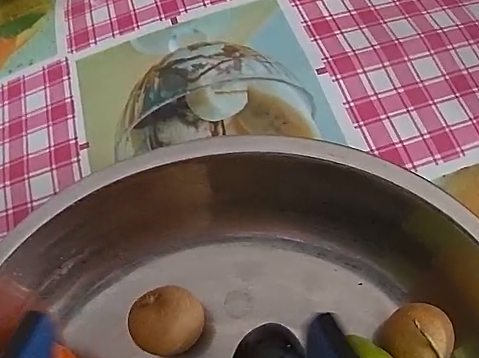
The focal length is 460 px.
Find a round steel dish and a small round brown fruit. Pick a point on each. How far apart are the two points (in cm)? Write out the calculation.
Round steel dish: pixel (285, 230), depth ≈ 17.4 cm
Small round brown fruit: pixel (168, 315), depth ≈ 15.7 cm
Difference in the image plane ≈ 5.3 cm
Depth difference = 17.4 − 15.7 = 1.7 cm
Total distance = √(difference in the image plane² + depth difference²) = √(5.3² + 1.7²) = 5.6 cm
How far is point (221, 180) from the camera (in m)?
0.170
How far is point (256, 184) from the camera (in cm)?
16.9
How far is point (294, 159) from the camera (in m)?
0.158
